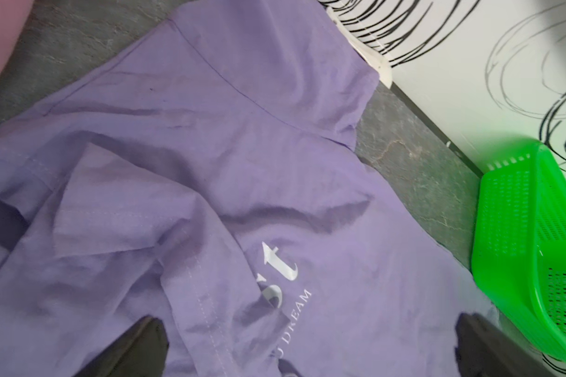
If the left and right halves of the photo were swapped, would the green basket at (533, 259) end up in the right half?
No
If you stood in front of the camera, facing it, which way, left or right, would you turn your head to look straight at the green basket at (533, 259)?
Left
